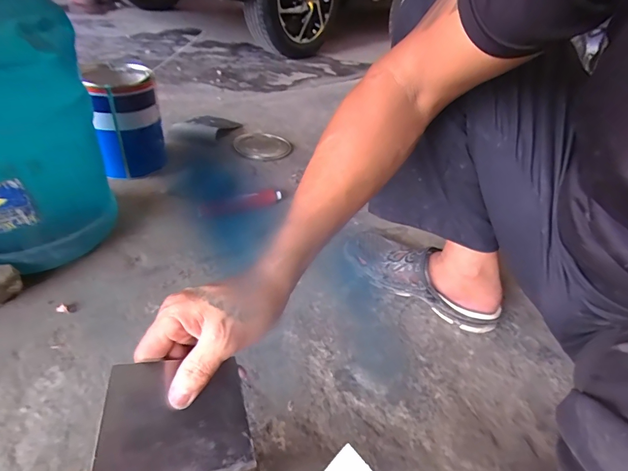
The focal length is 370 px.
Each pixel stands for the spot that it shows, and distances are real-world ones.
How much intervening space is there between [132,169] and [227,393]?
67.0cm

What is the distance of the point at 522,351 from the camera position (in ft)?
1.864

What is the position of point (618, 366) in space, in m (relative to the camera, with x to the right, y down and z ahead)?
(0.134, 0.058, 0.164)

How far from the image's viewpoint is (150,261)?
2.085ft

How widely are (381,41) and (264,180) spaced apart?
1698mm

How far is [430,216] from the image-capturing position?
54.6cm

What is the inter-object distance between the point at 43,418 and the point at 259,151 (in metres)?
0.739

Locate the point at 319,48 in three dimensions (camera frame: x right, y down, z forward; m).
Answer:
(0.031, -1.046, 2.090)

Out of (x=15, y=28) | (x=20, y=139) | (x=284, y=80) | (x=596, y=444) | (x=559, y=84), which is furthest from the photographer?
(x=284, y=80)

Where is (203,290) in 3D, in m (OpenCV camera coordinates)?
(-0.089, 0.044, 0.300)

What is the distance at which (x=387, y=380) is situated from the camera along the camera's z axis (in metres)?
0.513

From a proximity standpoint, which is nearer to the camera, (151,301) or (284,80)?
(151,301)

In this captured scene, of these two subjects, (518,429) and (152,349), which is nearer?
(152,349)

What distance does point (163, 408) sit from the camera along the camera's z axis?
0.946ft

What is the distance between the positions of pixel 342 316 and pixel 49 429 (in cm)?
39.4

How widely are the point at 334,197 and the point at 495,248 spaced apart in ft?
1.032

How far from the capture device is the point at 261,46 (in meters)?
2.069

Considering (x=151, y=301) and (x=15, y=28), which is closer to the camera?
(x=15, y=28)

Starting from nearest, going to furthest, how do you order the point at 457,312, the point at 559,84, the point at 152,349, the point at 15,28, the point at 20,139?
the point at 152,349 < the point at 559,84 < the point at 15,28 < the point at 20,139 < the point at 457,312

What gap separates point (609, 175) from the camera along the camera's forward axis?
236 millimetres

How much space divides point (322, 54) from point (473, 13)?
197.6 cm

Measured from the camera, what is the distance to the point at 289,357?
52.7cm

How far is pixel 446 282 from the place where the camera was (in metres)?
0.570
